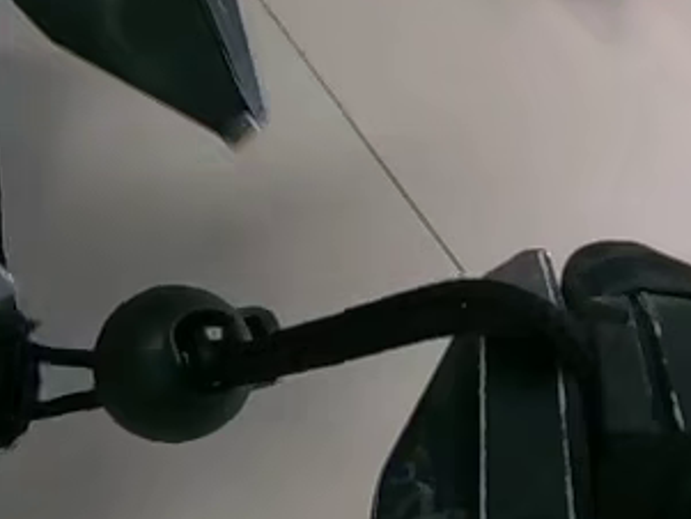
(1) Estimate depth: point (623, 414). Measure in mm.
Solution: 65
(2) Estimate depth: point (588, 28). Measure in mm.
Solution: 411
(3) Estimate depth: point (237, 47). Measure in mm.
Solution: 116
(4) Estimate depth: point (510, 37). Measure in mm.
Solution: 379
(5) Estimate depth: point (547, 33). Measure in mm.
Solution: 395
